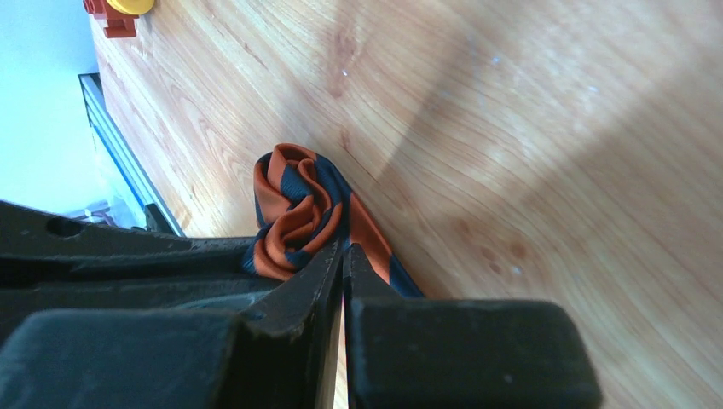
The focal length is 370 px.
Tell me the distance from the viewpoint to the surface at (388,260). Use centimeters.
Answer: About 15.0 cm
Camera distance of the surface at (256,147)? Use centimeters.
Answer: About 20.8 cm
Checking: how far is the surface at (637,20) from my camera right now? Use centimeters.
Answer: About 7.5 cm
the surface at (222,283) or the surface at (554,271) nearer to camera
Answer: The surface at (554,271)
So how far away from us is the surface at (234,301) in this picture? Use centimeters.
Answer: About 13.0 cm
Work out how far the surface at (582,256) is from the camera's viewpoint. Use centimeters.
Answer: About 9.9 cm
